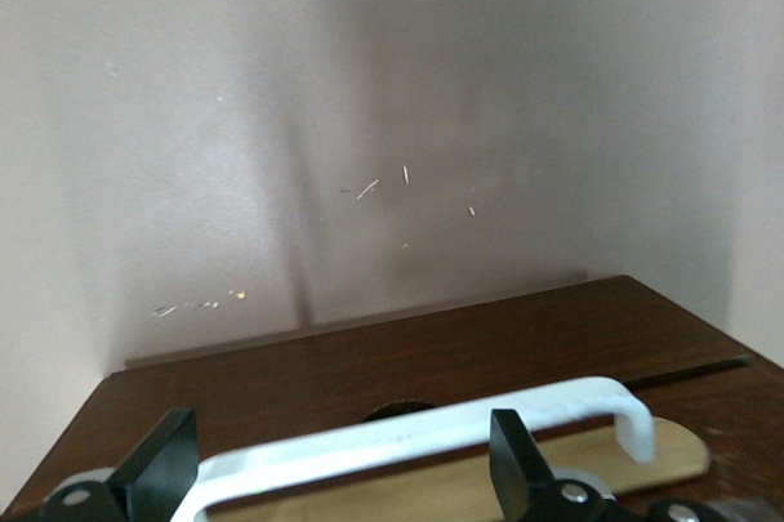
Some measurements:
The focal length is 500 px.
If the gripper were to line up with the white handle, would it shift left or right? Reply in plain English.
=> The white handle? left.
